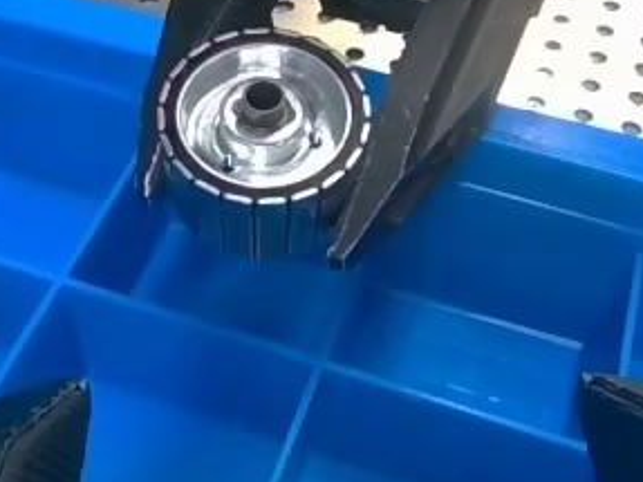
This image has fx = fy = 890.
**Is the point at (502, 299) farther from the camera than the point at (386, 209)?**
Yes.

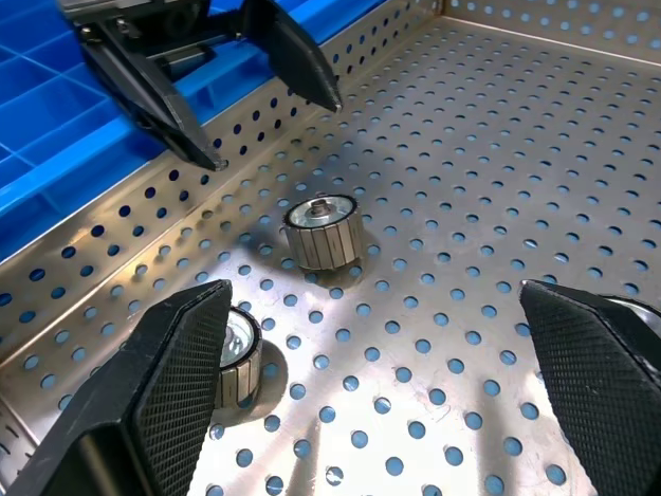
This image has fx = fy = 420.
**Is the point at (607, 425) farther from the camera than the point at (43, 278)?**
No.

